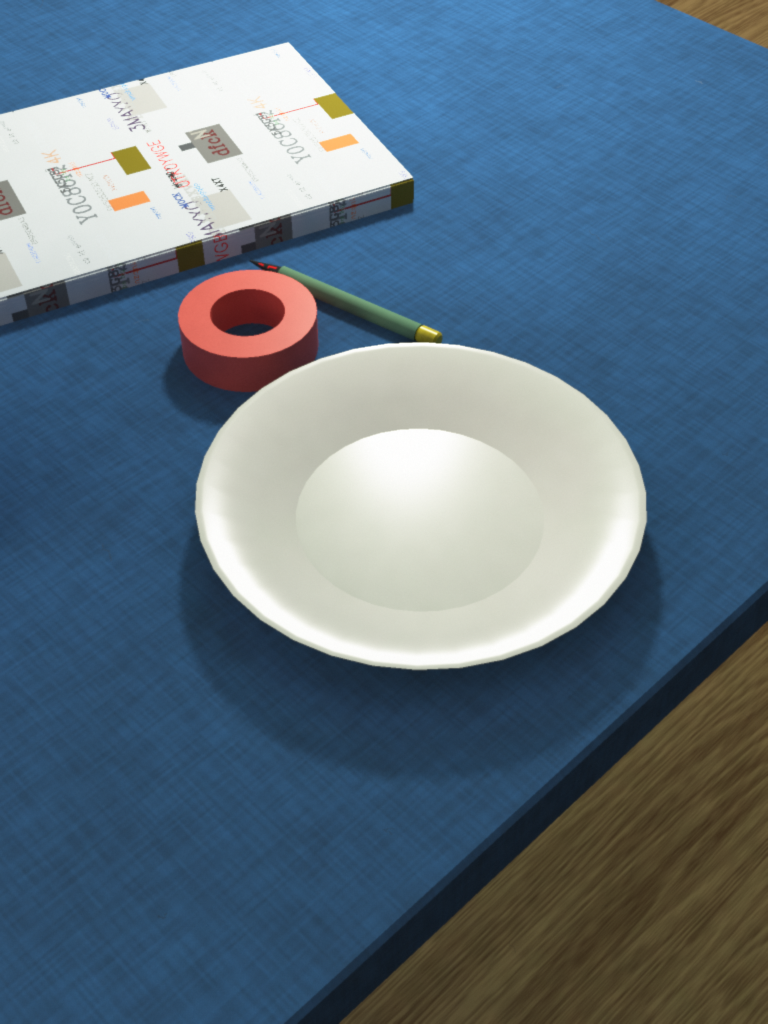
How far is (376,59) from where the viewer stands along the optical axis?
2.532 ft

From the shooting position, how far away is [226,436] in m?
0.539

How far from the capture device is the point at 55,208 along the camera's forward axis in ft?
2.137

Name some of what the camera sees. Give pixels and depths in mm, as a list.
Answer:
- plate (420, 506): 533 mm

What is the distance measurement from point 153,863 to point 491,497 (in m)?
0.192

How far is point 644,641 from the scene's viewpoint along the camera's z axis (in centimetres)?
49.3

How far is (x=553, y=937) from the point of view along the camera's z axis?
1203mm

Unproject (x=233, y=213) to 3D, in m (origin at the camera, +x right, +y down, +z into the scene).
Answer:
(-0.070, -0.140, 0.648)

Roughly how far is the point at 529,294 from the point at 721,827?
2.607 ft

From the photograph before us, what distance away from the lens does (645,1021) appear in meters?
1.153

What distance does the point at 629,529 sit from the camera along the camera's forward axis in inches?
19.91

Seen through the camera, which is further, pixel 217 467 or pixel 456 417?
pixel 456 417

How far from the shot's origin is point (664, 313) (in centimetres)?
61.9

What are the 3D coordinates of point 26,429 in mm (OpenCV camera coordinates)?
(-147, -34, 569)

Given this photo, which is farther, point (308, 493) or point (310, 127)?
point (310, 127)

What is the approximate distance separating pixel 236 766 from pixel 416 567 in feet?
0.338

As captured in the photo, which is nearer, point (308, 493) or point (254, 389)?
point (308, 493)

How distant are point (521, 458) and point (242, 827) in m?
0.190
